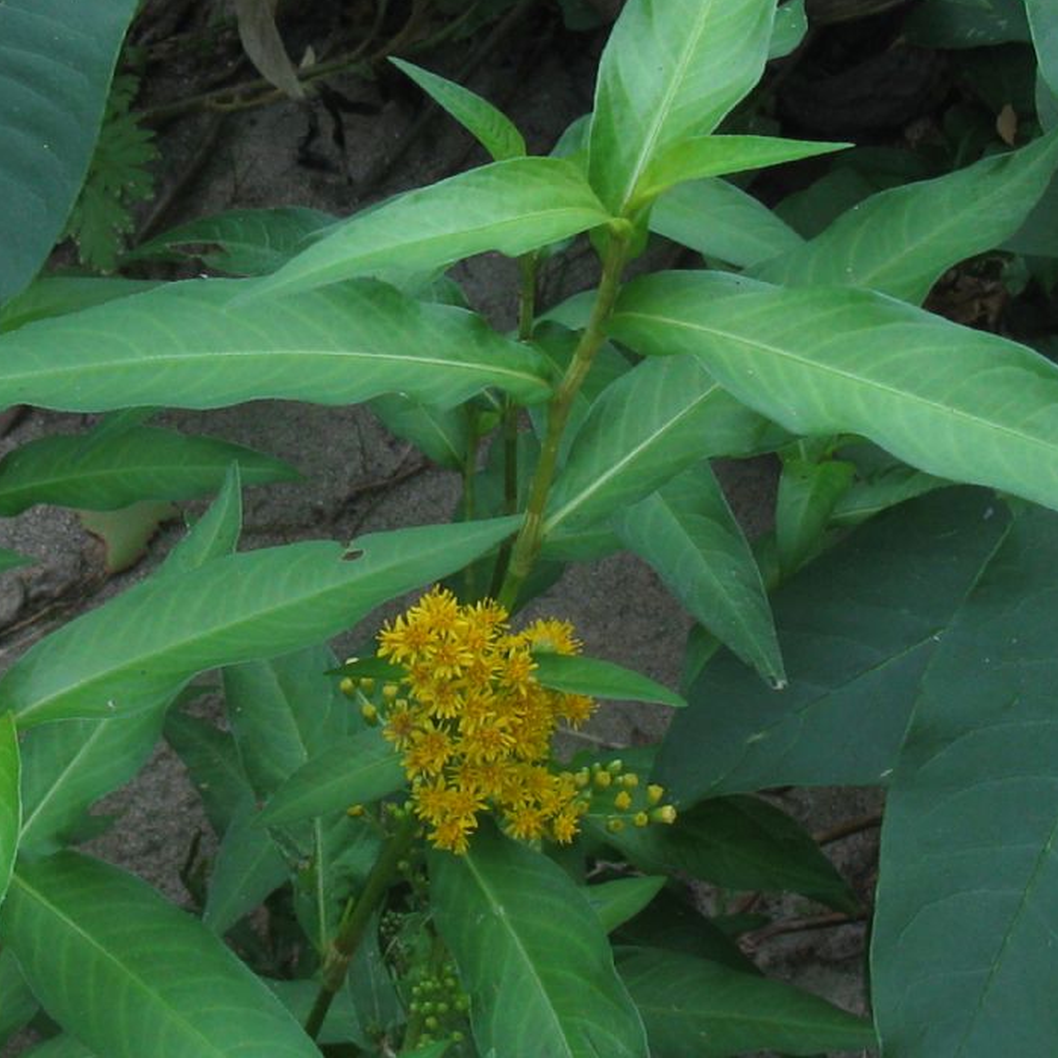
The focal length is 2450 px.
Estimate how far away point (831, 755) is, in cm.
46.1
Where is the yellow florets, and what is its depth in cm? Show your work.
Pixel: (479, 722)
Endpoints: (434, 591), (526, 840)
Span in pixels = √((526 − 434)² + (840 − 591)²) = 265 px
True span ≈ 4.4 cm
Distance = focal length × true span / span in pixels = 2450 × 4.4 / 265 = 40.7 cm
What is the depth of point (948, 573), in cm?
46.8
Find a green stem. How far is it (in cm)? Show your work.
Pixel: (561, 416)
Endpoints: (505, 605), (623, 232)
Span in pixels = √((623 − 505)² + (605 − 232)²) = 391 px
True span ≈ 6.5 cm
Distance = focal length × true span / span in pixels = 2450 × 6.5 / 391 = 40.7 cm
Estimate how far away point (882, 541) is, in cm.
47.4
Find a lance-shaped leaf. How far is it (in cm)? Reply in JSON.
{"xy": [222, 356], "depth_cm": 38.2}
